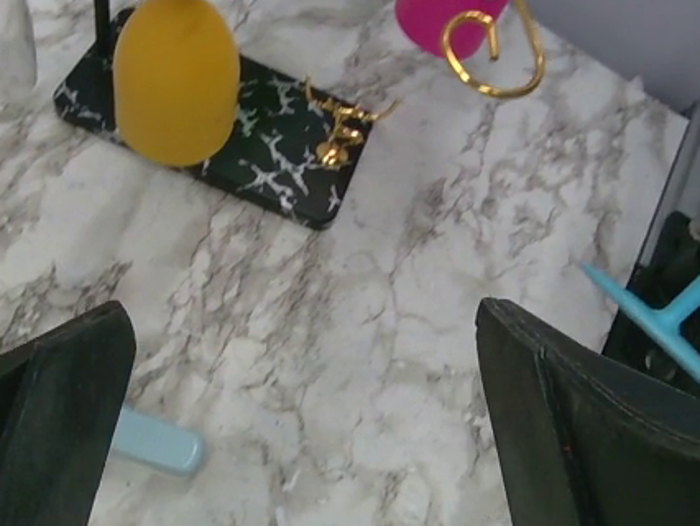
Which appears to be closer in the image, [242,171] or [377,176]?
[242,171]

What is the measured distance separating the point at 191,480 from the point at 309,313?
0.515 feet

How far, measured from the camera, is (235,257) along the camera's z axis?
1.760ft

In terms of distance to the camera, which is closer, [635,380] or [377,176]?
[635,380]

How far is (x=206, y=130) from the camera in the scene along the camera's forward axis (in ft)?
1.33

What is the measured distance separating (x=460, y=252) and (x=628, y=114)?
1.045 feet

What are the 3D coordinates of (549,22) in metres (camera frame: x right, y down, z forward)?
(0.260, -0.314, 0.829)

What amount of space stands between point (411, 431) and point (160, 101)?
1.025 feet

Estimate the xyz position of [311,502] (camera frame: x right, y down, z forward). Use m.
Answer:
(-0.028, 0.172, 0.470)

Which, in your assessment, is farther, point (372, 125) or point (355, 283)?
point (372, 125)

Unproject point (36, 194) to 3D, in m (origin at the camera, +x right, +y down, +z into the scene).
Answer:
(-0.254, -0.055, 0.512)

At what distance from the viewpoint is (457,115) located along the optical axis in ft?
2.22

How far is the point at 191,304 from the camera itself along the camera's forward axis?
1.669 ft

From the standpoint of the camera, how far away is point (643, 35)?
78.2cm

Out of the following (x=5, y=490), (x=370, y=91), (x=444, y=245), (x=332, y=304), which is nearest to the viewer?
(x=5, y=490)

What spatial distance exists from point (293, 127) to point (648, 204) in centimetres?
39.5

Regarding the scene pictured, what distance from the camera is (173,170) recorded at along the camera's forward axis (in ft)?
1.81

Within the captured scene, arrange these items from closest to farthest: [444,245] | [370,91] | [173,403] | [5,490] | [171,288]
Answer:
1. [5,490]
2. [173,403]
3. [171,288]
4. [444,245]
5. [370,91]

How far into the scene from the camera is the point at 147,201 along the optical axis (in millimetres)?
536

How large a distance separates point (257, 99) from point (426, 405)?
31.0cm

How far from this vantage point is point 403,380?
530 millimetres

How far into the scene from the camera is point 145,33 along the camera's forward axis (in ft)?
1.15

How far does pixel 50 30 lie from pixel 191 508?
445 mm
